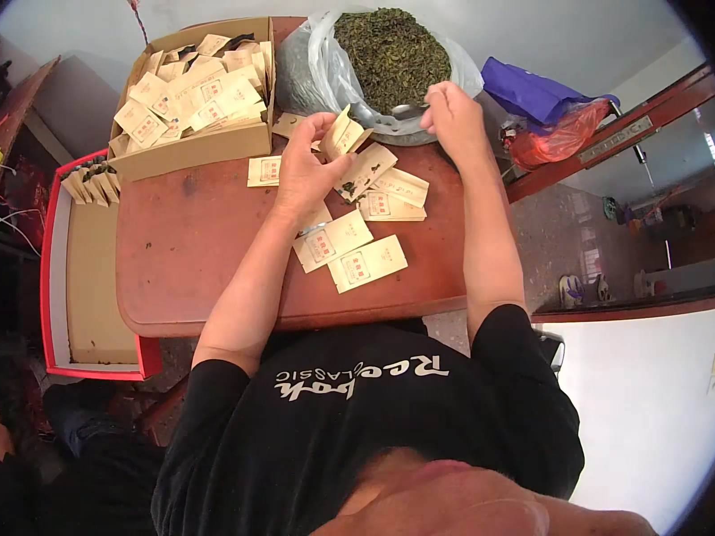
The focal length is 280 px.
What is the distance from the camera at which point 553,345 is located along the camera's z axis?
1159 mm

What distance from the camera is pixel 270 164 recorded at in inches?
15.52

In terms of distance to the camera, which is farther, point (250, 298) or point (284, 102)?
point (284, 102)

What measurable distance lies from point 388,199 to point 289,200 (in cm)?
17.6

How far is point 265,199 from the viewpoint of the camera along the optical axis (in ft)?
1.27

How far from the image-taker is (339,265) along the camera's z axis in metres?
0.40

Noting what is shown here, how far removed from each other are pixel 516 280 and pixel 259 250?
338 mm

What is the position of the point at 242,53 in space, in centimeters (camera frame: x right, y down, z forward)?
(-19.2, -37.3, 33.7)

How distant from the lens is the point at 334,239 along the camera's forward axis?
0.40 m

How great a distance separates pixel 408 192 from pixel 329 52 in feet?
0.85

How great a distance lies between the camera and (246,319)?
1.017 ft

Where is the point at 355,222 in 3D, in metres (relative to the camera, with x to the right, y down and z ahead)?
(-0.003, -0.068, 0.406)

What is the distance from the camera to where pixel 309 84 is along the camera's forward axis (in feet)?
1.20

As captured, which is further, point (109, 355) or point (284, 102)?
point (109, 355)

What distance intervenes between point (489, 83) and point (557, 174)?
0.964 feet

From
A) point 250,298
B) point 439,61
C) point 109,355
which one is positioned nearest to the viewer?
point 250,298

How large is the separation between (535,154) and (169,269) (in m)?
0.77

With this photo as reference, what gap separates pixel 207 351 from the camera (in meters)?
0.29

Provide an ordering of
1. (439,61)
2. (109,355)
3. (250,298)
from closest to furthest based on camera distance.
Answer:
1. (250,298)
2. (439,61)
3. (109,355)

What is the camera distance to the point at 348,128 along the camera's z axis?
306 millimetres

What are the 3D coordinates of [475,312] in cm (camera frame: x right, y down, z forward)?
(17.2, 6.5, 37.0)

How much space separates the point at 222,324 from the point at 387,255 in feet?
0.82

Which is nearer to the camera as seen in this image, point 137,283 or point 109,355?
point 137,283
